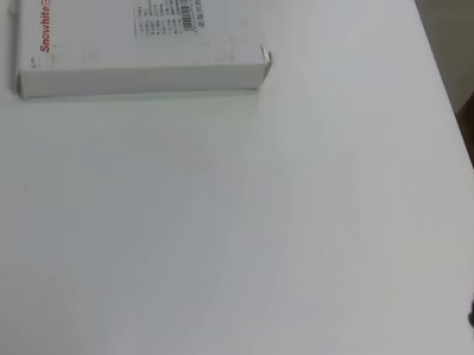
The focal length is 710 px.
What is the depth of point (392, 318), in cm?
37.6
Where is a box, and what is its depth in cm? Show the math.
Pixel: (141, 36)
Edge pixels: (18, 39), (260, 32)
Apparent span = sqrt((260 - 18)^2 + (39 - 32)^2) = 242 px
True span ≈ 15.1 cm
Distance = focal length * true span / apparent span = 710 * 15.1 / 242 = 44.3 cm
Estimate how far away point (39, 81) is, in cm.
43.2
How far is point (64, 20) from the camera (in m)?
0.448
